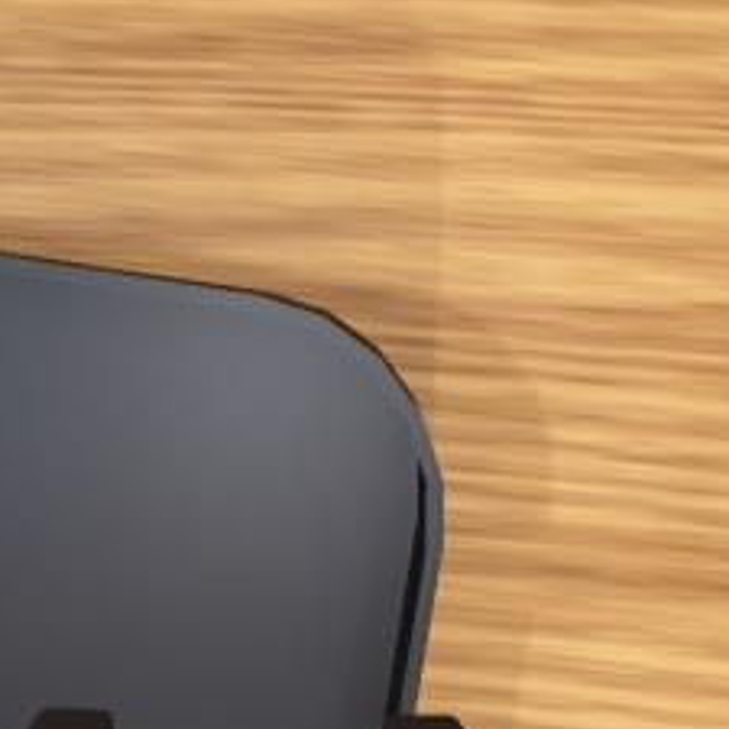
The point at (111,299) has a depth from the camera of 19.0 cm.
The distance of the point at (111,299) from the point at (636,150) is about 8.0 cm.
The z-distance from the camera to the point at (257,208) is 19.2 cm.
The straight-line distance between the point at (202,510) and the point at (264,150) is 5.5 cm.
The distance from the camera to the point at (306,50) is 19.0 cm.
